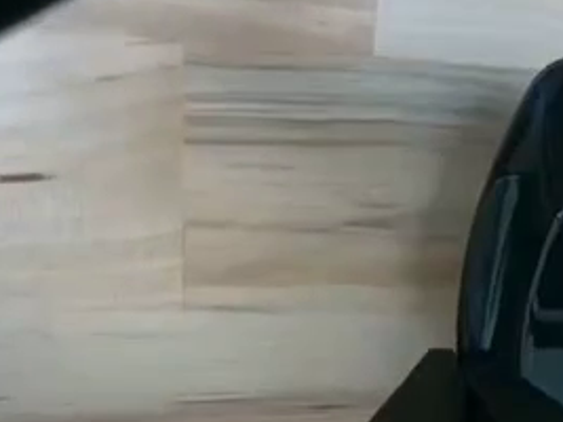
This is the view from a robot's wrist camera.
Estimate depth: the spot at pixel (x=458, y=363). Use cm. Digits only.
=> 9.4
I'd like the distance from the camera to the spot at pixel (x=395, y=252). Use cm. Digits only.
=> 11.6
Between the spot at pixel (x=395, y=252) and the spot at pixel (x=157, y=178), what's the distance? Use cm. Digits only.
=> 4.0
